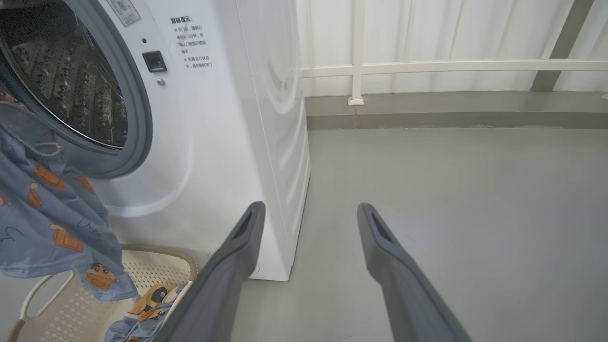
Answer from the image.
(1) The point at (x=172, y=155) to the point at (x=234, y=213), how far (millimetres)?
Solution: 127 millimetres.
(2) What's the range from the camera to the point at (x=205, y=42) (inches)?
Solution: 8.8 inches.
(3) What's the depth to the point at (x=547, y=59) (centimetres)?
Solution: 91.5 centimetres.
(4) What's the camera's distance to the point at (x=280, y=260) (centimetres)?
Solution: 44.3 centimetres.
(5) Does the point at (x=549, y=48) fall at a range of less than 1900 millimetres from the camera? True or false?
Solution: True.
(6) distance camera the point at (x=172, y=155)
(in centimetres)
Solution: 34.0 centimetres.
